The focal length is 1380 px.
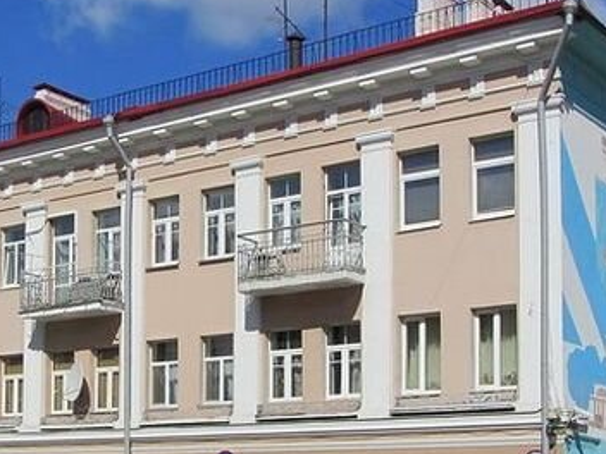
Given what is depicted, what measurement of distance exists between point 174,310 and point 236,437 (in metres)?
3.21

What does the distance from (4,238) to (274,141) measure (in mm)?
8410

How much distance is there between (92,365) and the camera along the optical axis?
1182 inches

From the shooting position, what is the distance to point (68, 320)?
3049 centimetres

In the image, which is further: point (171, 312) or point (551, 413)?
point (171, 312)

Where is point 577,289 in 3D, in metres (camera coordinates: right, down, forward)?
(4.69, 1.09, 24.19)

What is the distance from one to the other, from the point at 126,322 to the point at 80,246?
2.41 m

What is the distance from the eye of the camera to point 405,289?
25.0m

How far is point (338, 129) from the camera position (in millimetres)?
26315

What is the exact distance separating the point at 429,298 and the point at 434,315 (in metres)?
0.33

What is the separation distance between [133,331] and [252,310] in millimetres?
3295

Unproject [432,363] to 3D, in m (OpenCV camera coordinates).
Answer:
(2.30, 2.43, 24.75)

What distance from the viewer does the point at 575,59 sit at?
80.3ft

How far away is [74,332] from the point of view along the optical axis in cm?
3044

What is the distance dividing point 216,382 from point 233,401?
0.84 metres

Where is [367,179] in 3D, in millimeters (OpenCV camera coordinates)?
(1173, -862, 25676)

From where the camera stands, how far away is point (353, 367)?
2573 cm

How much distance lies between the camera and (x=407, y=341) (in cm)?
2514

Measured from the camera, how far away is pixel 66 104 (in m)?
33.7

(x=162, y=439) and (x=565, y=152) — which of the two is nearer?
(x=565, y=152)
